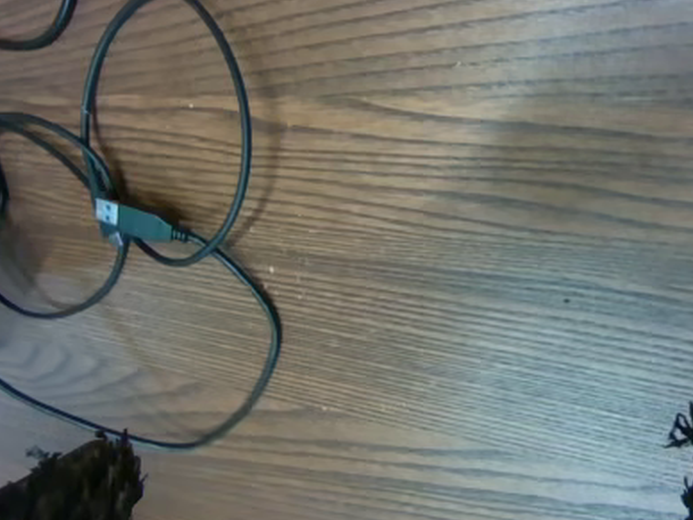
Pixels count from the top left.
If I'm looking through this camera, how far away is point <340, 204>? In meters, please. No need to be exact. 0.27 m
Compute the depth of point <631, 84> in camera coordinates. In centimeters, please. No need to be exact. 19 cm
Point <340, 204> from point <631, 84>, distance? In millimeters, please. 132 mm
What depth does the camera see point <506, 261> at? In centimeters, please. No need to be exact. 24 cm
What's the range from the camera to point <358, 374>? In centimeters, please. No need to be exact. 30 cm
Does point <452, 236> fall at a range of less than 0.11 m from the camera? no
